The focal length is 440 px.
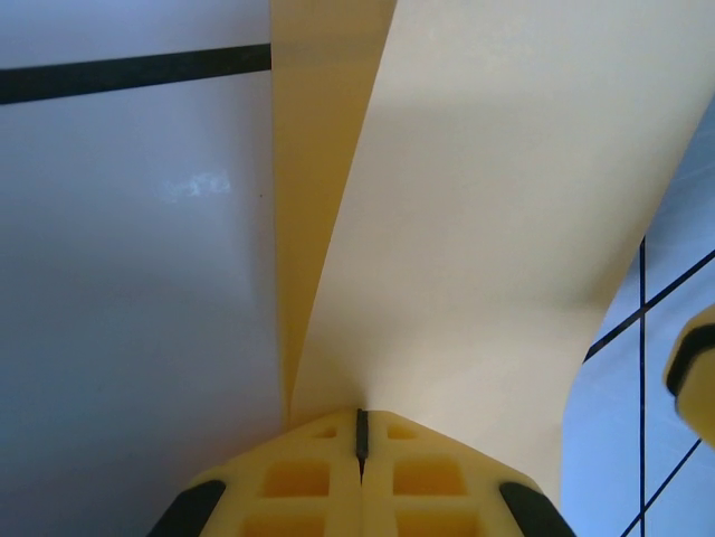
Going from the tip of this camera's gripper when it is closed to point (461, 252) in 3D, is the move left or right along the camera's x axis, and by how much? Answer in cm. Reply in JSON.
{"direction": "right", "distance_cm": 2.3}

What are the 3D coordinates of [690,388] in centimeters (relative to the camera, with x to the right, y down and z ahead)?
(6.0, 2.1, 7.8)

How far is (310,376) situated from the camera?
0.085 metres

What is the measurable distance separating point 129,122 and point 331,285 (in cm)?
4.2

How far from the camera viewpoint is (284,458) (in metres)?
0.071

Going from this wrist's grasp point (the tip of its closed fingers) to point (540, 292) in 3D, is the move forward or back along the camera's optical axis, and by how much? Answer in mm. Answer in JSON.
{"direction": "forward", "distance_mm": 29}

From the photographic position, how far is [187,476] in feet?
0.248

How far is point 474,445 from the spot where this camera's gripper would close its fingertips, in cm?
4.2

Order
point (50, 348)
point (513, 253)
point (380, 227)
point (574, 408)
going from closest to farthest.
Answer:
point (50, 348), point (380, 227), point (513, 253), point (574, 408)

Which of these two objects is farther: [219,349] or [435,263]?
[435,263]

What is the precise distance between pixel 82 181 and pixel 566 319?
0.421 feet

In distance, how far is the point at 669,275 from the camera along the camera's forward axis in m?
0.174

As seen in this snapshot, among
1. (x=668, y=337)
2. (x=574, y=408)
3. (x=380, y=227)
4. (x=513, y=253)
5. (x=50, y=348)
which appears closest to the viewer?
(x=50, y=348)

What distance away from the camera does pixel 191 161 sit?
6.8 centimetres

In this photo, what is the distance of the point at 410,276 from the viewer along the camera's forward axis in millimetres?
94

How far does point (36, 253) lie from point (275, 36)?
1.88 inches

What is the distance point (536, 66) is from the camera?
0.354ft

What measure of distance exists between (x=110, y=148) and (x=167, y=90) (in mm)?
12

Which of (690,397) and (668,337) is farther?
(668,337)

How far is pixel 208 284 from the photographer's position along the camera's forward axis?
0.238ft

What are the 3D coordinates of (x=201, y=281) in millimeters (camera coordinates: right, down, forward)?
(-25, 2, 72)

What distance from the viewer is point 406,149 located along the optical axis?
8.8 cm

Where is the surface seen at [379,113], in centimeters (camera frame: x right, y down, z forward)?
(0.4, -3.0, 8.3)

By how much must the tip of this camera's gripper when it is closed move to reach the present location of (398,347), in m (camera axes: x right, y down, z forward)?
(0.008, -0.018, 0.002)

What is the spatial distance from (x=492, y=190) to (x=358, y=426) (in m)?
0.062

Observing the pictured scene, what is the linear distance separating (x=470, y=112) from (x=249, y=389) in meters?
0.074
